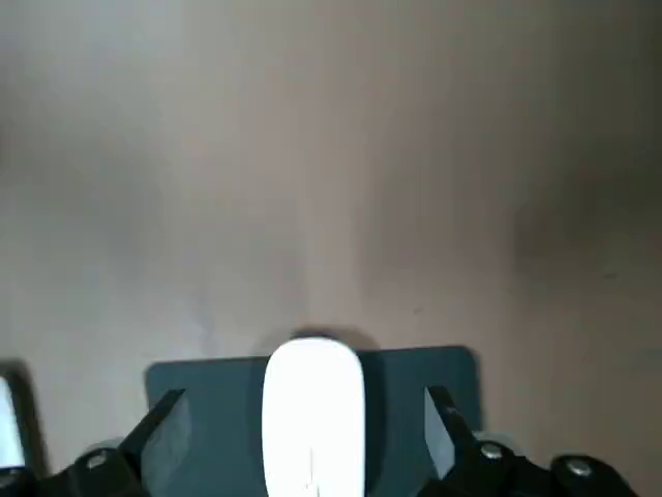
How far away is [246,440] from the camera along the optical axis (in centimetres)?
25.8

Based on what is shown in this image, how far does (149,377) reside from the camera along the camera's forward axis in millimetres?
265

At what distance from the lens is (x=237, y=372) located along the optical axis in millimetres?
256

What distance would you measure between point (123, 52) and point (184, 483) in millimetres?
285

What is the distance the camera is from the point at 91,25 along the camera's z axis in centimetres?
25.8

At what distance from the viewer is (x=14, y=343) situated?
0.278 m

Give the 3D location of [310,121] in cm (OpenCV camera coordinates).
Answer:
(-1.3, -7.8, 24.2)

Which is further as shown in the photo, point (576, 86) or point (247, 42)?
point (247, 42)

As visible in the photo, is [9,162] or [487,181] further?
[9,162]

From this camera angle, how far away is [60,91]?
26.3 cm

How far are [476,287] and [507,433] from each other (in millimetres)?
89

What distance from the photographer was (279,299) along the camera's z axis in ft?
0.821

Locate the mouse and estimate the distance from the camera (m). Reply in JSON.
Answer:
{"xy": [313, 410], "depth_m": 0.227}

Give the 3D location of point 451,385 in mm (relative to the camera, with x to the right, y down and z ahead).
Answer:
(71, 81, 237)

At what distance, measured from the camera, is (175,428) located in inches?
4.96

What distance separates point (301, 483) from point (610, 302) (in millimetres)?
204

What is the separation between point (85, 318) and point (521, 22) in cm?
32.8
